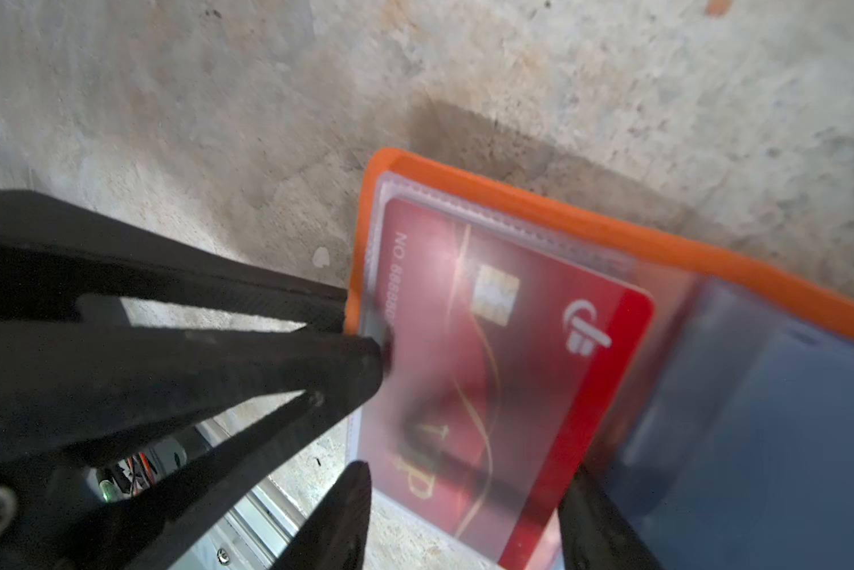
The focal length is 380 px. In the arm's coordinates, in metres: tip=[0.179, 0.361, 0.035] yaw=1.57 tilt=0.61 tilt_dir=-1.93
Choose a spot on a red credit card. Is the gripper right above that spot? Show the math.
Red credit card: at (516, 331)
Going straight down, the gripper lands at: (458, 477)
Offset right in the image ≈ 0.015 m
Offset up in the image ≈ 0.041 m
Image right, in the arm's axes = (cos(yaw), sin(yaw)) = (cos(1.57), sin(1.57)) = (0.001, 1.000)
Image up, in the arm's axes = (-sin(yaw), cos(yaw)) = (-1.000, 0.001)
Move = offset right × image right + offset up × image up = 0.015 × (0.001, 1.000) + 0.041 × (-1.000, 0.001) = (-0.041, 0.015) m
Target = tip + move = (0.179, 0.361) + (-0.041, 0.015) = (0.138, 0.376) m
Distance to move = √((-0.041)² + 0.015²) = 0.044 m
Lined up (within 0.02 m)? 0.044 ≥ 0.02, so no
